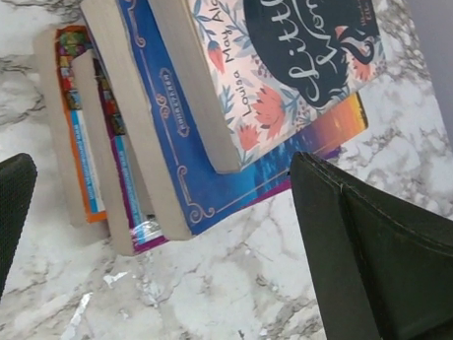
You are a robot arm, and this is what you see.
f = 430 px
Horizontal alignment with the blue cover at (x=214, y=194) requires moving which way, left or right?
right
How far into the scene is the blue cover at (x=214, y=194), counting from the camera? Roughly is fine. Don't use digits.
two hundred forty millimetres
